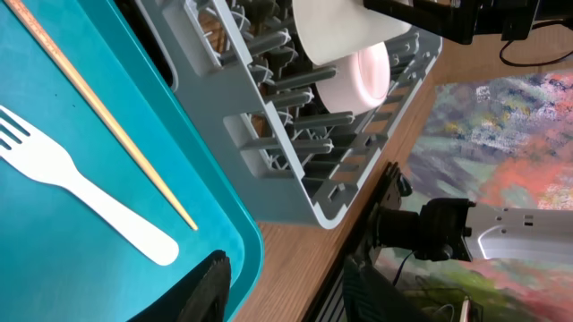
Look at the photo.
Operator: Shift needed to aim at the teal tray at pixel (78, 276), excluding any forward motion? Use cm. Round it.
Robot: It needs 15 cm left and 9 cm down.
